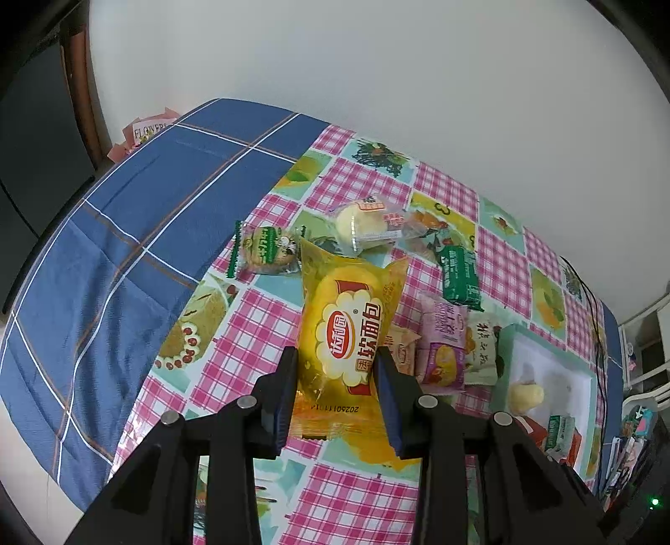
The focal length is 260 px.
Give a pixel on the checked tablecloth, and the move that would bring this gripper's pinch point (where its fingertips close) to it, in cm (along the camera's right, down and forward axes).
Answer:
[267, 335], offset (-6.0, 0.9, 9.6)

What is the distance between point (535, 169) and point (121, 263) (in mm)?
644

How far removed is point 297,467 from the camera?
179 mm

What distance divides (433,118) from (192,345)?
47.3cm

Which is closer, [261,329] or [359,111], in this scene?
[261,329]

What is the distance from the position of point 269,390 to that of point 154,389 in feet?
0.587

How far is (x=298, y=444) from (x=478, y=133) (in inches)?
19.83

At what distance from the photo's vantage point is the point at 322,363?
102mm

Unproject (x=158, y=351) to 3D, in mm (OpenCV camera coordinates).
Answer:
(-163, 59, 195)

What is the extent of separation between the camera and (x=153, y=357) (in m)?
0.190

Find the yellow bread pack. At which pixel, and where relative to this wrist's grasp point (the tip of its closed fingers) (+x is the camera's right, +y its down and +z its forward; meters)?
[349, 330], offset (0.007, -0.017, -0.024)

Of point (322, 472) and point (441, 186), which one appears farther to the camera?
point (441, 186)

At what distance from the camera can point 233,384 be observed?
200mm

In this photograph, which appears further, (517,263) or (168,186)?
(517,263)

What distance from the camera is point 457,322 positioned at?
23.7 centimetres

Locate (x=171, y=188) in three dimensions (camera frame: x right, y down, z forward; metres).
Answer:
(-0.219, -0.135, 0.278)

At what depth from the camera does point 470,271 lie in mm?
281

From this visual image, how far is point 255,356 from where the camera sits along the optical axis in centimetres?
21.6

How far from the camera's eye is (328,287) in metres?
0.113
